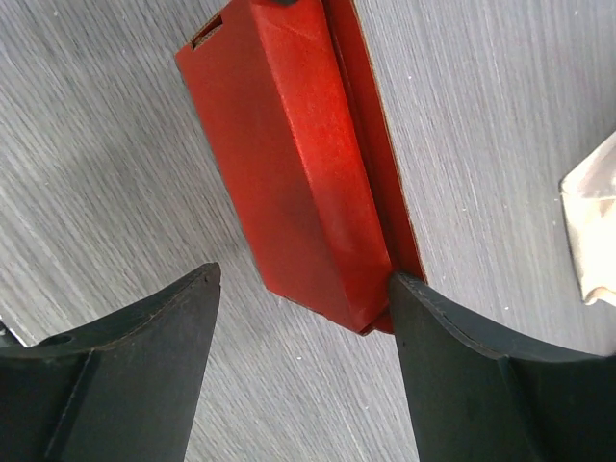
<question>Distance of the spot at pixel [223, 286] from the lens (centimetres)? Tell me briefly.</question>
<answer>Roughly 20.5 cm.</answer>
<question>Give the depth of the spot at pixel [209, 368] relative to the camera. Answer in centimetres. Tell me briefly.</question>
<answer>Somewhere near 20.9 cm.</answer>
<question>distance camera the spot at pixel [155, 171]
Answer in centimetres. Tell me briefly.</question>
<answer>About 17.8 cm from the camera.</answer>
